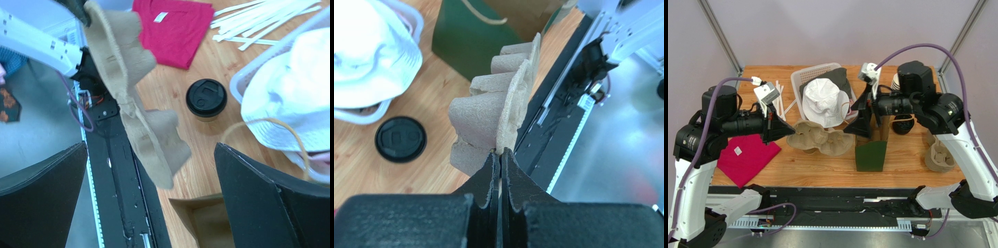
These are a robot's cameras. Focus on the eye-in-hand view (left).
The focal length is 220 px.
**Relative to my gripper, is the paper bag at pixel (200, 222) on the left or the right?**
right

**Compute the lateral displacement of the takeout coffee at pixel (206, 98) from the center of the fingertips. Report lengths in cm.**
right by 11.7cm

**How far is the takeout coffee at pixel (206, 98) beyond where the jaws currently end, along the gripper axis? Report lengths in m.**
~0.258m

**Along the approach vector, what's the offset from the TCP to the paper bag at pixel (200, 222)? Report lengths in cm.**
~6.3cm

